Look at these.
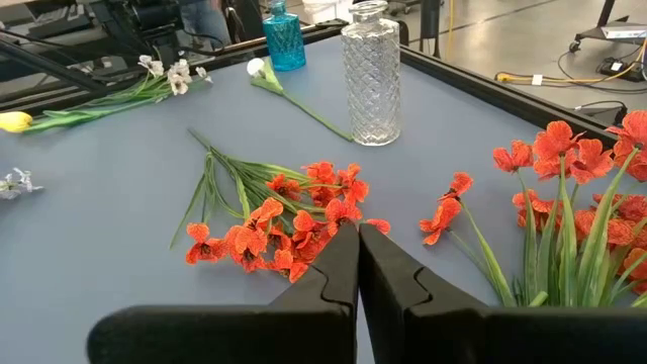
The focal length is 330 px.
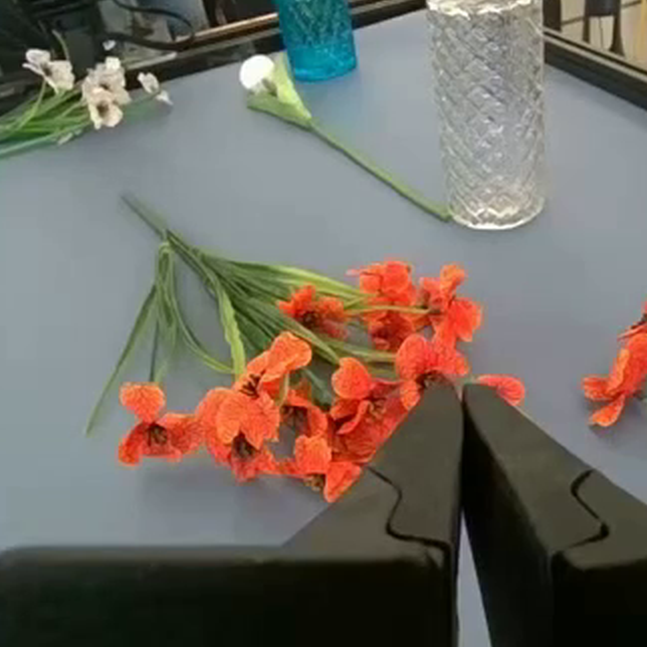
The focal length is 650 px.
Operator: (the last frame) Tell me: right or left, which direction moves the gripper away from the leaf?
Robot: right
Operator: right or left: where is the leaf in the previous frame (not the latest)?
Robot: left
